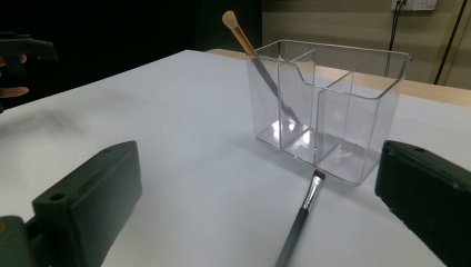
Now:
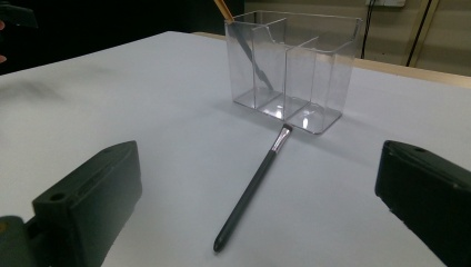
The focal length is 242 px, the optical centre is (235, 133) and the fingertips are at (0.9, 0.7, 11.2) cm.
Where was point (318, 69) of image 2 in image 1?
[358, 115]
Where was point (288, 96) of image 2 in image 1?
[319, 134]
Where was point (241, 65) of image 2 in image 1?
[264, 97]
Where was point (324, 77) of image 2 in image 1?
[366, 124]
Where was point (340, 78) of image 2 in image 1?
[384, 123]
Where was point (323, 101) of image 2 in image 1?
[364, 145]
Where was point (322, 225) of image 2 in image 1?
out of view
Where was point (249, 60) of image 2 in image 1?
[274, 97]
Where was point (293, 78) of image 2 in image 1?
[327, 122]
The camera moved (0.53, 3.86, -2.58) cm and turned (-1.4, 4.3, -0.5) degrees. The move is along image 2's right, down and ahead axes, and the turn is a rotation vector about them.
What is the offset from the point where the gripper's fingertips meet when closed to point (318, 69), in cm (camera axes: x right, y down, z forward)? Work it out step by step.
Same point in image 1: (358, 115)
Lens distortion: small
Corrected for the turn = (358, 115) rotated by (1.4, -4.3, 0.5) degrees = (336, 111)
Shift in y = 111 − 69 = 42 px
Pixels from centre = 111 − 133 = -22 px
Depth = (focal length × move down − pixels from centre × move ahead) ÷ shift = (242 × 3.86 − (-22) × (-2.58)) ÷ 42 = (934.12 − 56.76) ÷ 42 = 877.36 ÷ 42 = 20.9 cm
Right of the camera = (x − centre x) × depth ÷ focal length = (318 − 235) × 20.9 ÷ 242 = 7.2 cm
Down from the camera = (y − centre y) × depth ÷ focal length = (69 − 133) × 20.9 ÷ 242 = -5.5 cm
Offset = (right, down, depth) − fingertips = (7.2, -5.5, 20.9) − (0.9, 0.7, 11.2) = (6.3, -6.2, 9.7) cm
Between the fingers? no
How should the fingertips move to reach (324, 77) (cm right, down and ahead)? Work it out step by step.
Same point in image 1: (366, 124)
Lens distortion: small
Corrected for the turn = (366, 124) rotated by (1.4, -4.3, 0.5) degrees = (344, 120)
Shift in y = 120 − 77 = 43 px
Pixels from centre = 120 − 133 = -13 px
Depth = (focal length × move down − pixels from centre × move ahead) ÷ shift = (242 × 3.86 − (-13) × (-2.58)) ÷ 43 = (934.12 − 33.54) ÷ 43 = 900.58 ÷ 43 = 20.9 cm
Right of the camera = (x − centre x) × depth ÷ focal length = (324 − 235) × 20.9 ÷ 242 = 7.7 cm
Down from the camera = (y − centre y) × depth ÷ focal length = (77 − 133) × 20.9 ÷ 242 = -4.8 cm
Offset = (right, down, depth) − fingertips = (7.7, -4.8, 20.9) − (0.9, 0.7, 11.2) = (6.8, -5.5, 9.7) cm
Between the fingers? no
